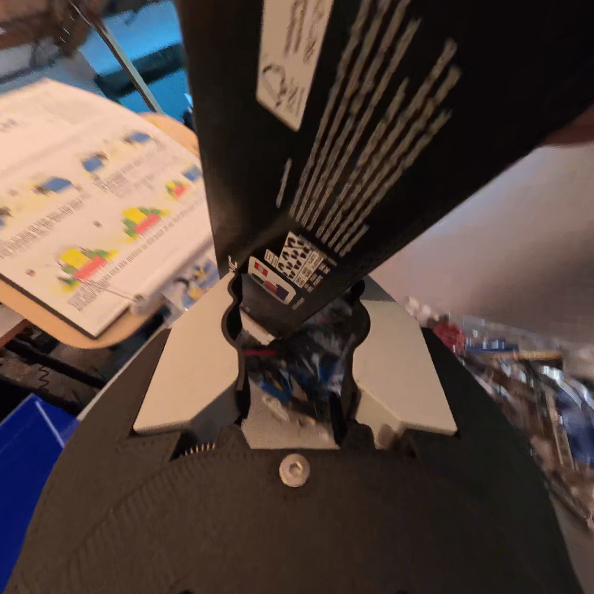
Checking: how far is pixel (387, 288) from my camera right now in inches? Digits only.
15.0
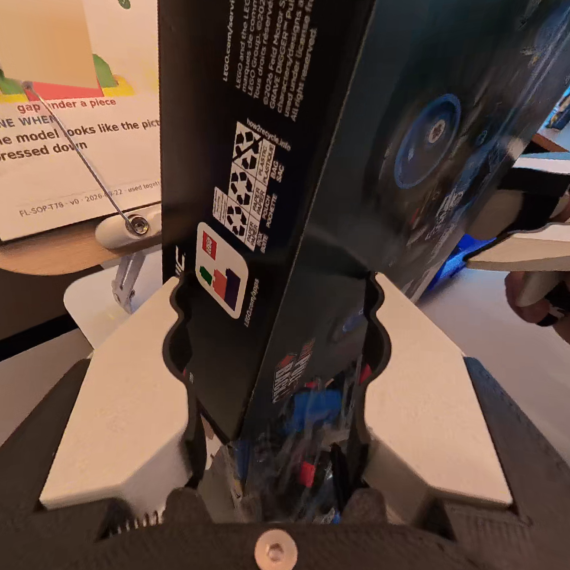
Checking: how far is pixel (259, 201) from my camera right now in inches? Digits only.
3.8
